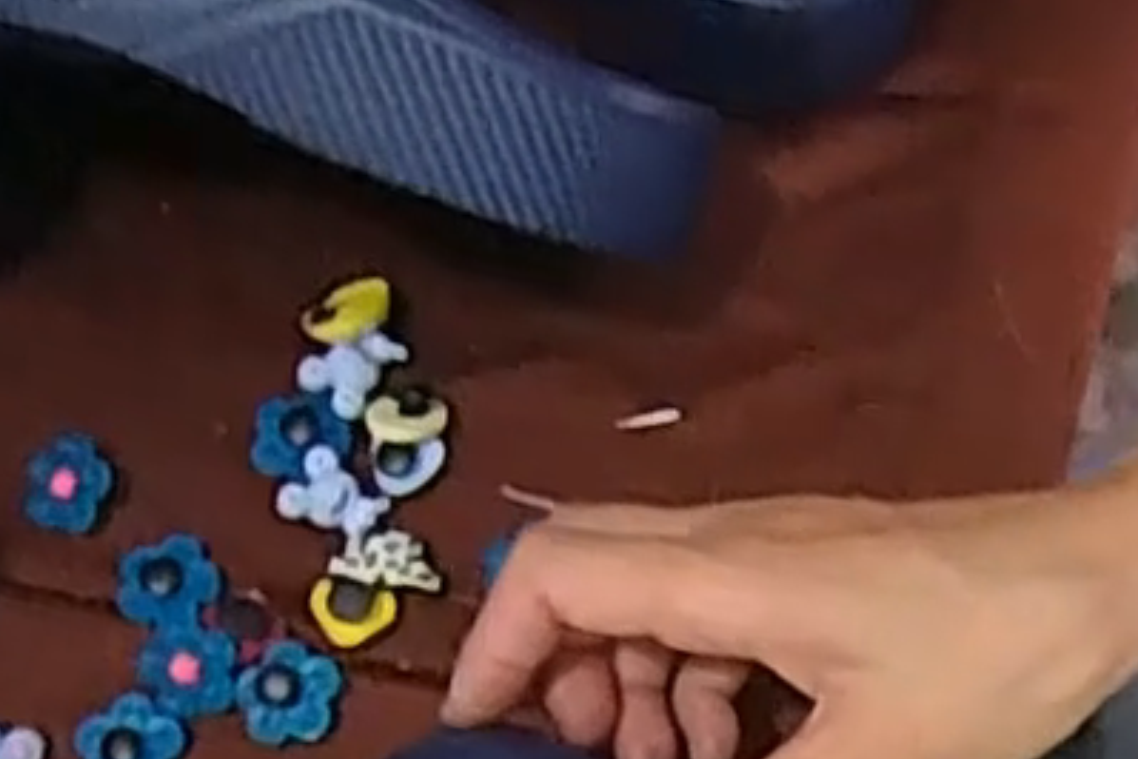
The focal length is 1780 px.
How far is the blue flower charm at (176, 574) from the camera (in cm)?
44.5
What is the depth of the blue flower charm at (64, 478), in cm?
45.4
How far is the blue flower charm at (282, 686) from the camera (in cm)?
43.3
